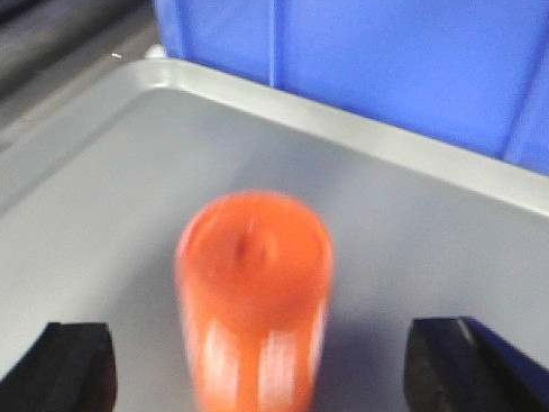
Any idea how far pixel column 278, row 109 is from the capacitor @ column 253, row 302? Use a full sentence.
Answer:
The estimated distance from the capacitor @ column 253, row 302 to pixel column 278, row 109 is 190 millimetres.
How far back from the lens is the capacitor @ column 253, row 302? Use a full sentence.
Answer:
In this image, the depth of the capacitor @ column 253, row 302 is roughly 158 millimetres.
Depth reading at pixel column 499, row 400? Use a full sentence.
Answer:
From the look of it, pixel column 499, row 400 is 84 millimetres from the camera.
Is pixel column 92, row 145 at less than 480 millimetres from the camera? Reply YES or NO.
Answer:
YES
Tell me whether pixel column 293, row 249 is closer to the camera than pixel column 278, row 109. Reply YES or NO.
Answer:
YES
Nearer to camera: pixel column 207, row 172, or pixel column 258, row 200? Use a full sentence.
Answer:
Between pixel column 207, row 172 and pixel column 258, row 200, the one that comes first in depth is pixel column 258, row 200.
